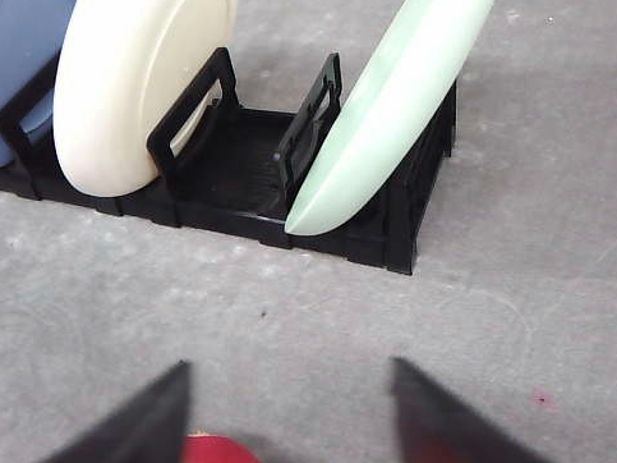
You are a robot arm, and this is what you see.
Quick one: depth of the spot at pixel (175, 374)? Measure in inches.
4.6

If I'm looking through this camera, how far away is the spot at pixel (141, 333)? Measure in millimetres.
359

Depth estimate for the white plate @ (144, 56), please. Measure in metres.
0.312

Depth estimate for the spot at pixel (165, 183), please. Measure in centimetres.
38.8

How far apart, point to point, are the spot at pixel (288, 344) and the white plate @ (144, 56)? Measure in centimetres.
18.0

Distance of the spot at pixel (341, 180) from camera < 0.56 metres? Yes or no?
Yes.

